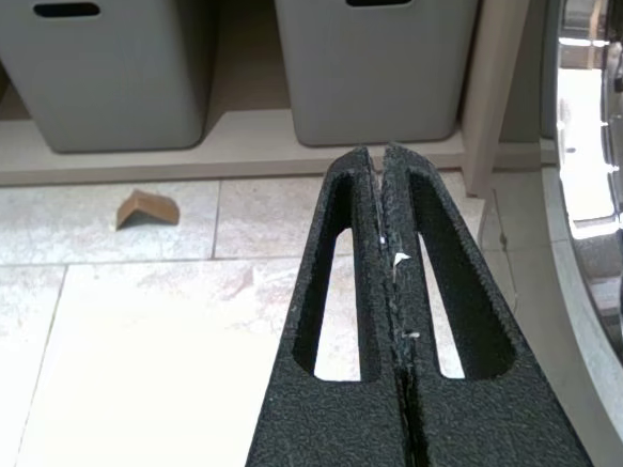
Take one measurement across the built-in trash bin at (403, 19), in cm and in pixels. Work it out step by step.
Physical size ≈ 23.8 cm
Endpoints: (279, 25), (475, 16)
Size in pixels = √((475 − 279)² + (25 − 16)²) = 196 px
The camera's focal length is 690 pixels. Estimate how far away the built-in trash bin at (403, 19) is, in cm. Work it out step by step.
Depth = focal length × physical size / size in pixels = 690 × 23.8 / 196 = 83.8 cm
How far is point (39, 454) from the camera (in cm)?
77.6
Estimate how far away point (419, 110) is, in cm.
95.8
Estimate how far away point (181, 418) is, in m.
0.800
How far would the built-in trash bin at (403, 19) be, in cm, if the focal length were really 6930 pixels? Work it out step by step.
Depth = focal length × physical size / size in pixels = 6930 × 23.8 / 196 = 841.5 cm
